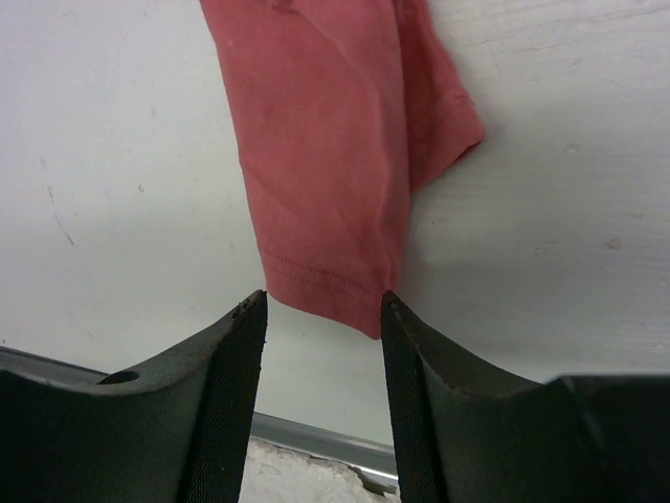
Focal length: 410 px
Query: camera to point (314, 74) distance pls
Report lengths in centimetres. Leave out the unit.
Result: 15.4
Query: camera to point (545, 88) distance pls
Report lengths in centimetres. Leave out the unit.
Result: 12.9
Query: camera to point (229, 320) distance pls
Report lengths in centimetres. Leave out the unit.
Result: 11.9
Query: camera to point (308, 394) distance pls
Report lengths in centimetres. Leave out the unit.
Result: 22.5
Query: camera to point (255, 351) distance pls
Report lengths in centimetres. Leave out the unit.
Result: 12.9
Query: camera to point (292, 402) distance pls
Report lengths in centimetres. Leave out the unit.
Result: 23.3
